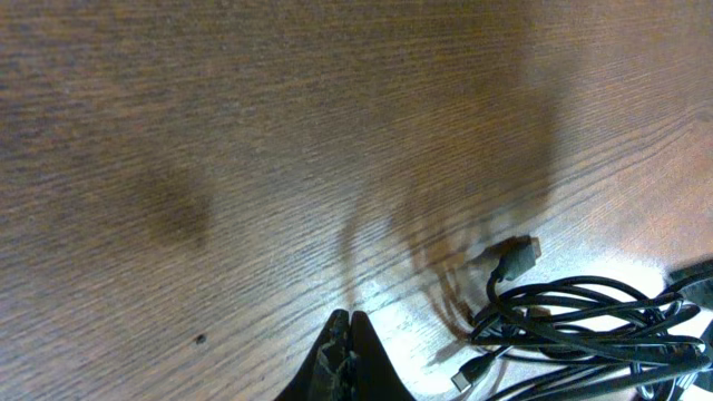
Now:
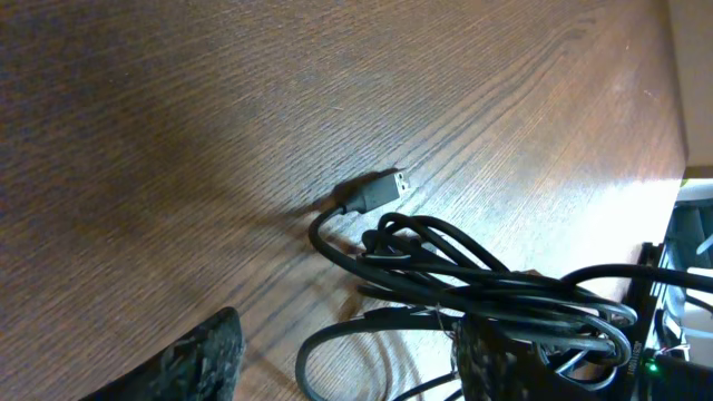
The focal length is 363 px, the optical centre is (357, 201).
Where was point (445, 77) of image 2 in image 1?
[603, 116]
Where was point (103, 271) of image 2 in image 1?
[354, 177]
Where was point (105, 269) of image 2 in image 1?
[356, 176]
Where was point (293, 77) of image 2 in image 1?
[512, 73]
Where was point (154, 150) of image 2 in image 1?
[414, 95]
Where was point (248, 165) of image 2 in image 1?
[461, 133]
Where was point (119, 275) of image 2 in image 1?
[361, 185]
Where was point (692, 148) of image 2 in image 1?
out of view
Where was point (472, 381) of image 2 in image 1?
on the gripper
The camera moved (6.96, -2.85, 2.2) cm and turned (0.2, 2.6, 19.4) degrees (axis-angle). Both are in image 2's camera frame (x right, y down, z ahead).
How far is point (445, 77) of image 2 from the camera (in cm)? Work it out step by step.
In image 1: (603, 116)
Lens distortion: small
With the camera's turn undone = (603, 116) rotated by (-0.2, -2.6, -19.4) degrees = (539, 48)
Disparity in x = 539 − 445 = 94 px
Pixels from centre = 539 − 357 = 182 px
Depth = (focal length × move right − pixels from centre × move ahead) ÷ disparity = (363 × 6.96 − 182 × 2.2) ÷ 94 = (2526.48 − 400.4) ÷ 94 = 2126.08 ÷ 94 = 22.6 cm
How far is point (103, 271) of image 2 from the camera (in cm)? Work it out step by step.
In image 1: (354, 177)
Lens distortion: small
With the camera's turn undone = (354, 177) rotated by (-0.2, -2.6, -19.4) degrees = (330, 183)
Disparity in x = 330 − 103 = 227 px
Pixels from centre = 330 − 357 = -27 px
Depth = (focal length × move right − pixels from centre × move ahead) ÷ disparity = (363 × 6.96 − (-27) × 2.2) ÷ 227 = (2526.48 − (-59.4)) ÷ 227 = 2585.88 ÷ 227 = 11.4 cm
